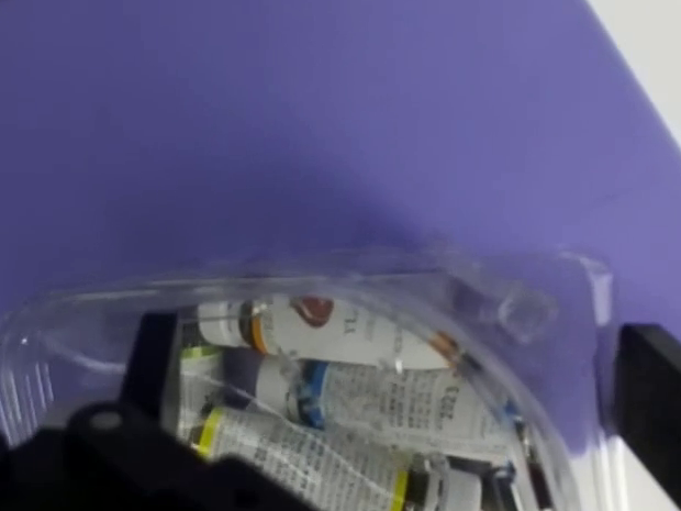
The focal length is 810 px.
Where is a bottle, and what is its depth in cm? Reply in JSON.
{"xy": [306, 326], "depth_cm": 21.9}
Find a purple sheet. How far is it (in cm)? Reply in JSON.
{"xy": [287, 60], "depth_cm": 23.0}
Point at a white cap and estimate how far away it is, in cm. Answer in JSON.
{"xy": [462, 484], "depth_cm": 21.3}
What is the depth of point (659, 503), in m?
0.22
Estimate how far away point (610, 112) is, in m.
0.20
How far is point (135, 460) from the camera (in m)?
0.10
